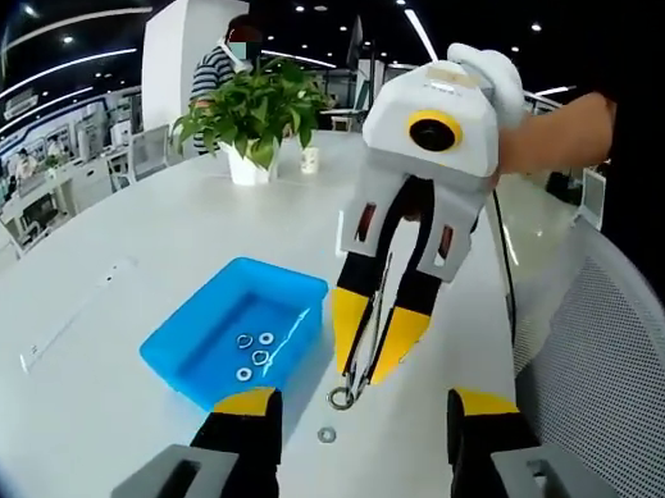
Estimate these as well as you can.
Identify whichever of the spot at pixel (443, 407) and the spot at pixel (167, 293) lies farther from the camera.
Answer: The spot at pixel (167, 293), by depth.
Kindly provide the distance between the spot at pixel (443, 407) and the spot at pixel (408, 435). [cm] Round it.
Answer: roughly 5cm
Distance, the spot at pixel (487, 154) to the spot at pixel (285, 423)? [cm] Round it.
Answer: Estimated: 24cm.
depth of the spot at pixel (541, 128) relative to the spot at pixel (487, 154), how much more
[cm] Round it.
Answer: The spot at pixel (541, 128) sits 7cm further back.
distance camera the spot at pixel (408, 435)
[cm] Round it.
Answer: It's 18cm away.
